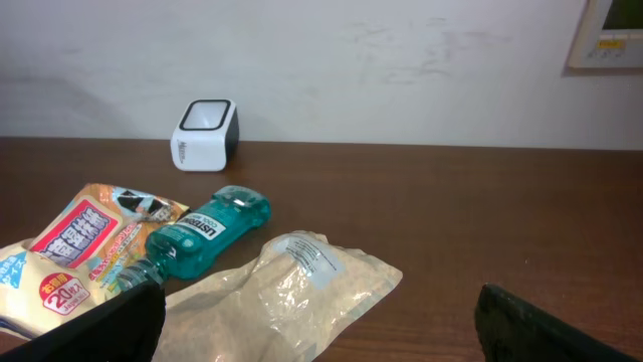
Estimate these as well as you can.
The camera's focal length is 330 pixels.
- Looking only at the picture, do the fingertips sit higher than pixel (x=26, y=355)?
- yes
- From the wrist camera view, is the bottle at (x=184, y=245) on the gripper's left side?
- yes
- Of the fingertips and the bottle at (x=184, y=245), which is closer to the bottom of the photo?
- the fingertips
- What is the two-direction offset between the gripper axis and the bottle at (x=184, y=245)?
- left: 13.4 centimeters, then down: 12.2 centimeters
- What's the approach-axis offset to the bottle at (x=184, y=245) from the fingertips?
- 19.3 centimeters
